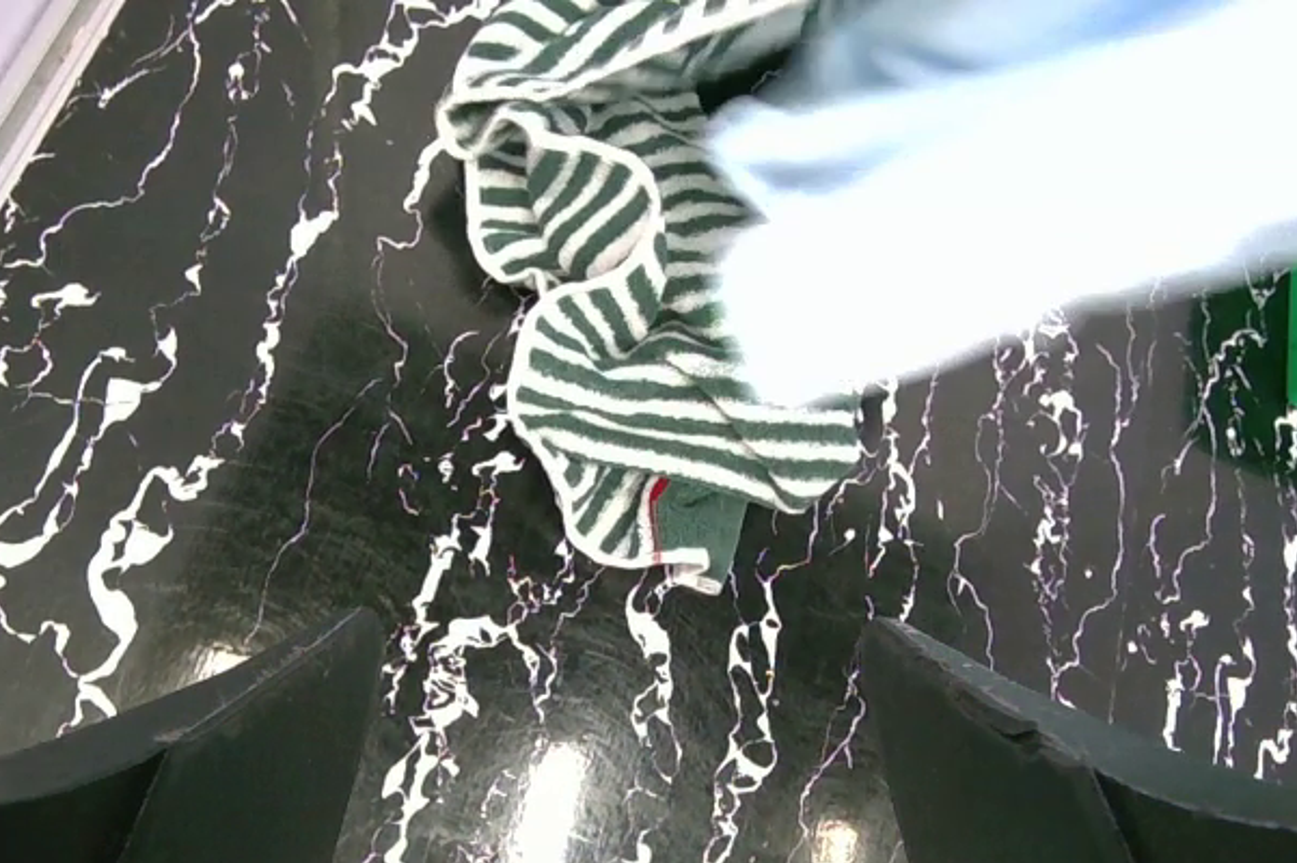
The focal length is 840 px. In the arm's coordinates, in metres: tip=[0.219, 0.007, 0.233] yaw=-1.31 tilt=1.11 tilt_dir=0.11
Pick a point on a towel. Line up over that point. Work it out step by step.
Towel: pixel (601, 210)
Where the gripper would land: (468, 677)
Error right in the picture ≈ 0.039 m
Error up in the picture ≈ 0.197 m
Picture right, in the arm's axes = (cos(yaw), sin(yaw)) = (cos(-1.31), sin(-1.31)) = (0.258, -0.966)
Picture up, in the arm's axes = (-sin(yaw), cos(yaw)) = (0.966, 0.258)
Move = error right * picture right + error up * picture up = 0.039 * (0.258, -0.966) + 0.197 * (0.966, 0.258) = (0.200, 0.013) m
Goal = tip + move = (0.219, 0.007) + (0.200, 0.013) = (0.419, 0.020) m
Length of the move = sqrt(0.200^2 + 0.013^2) = 0.200 m
Lined up before the move (within 0.02 m)? 0.200 >= 0.02, so no
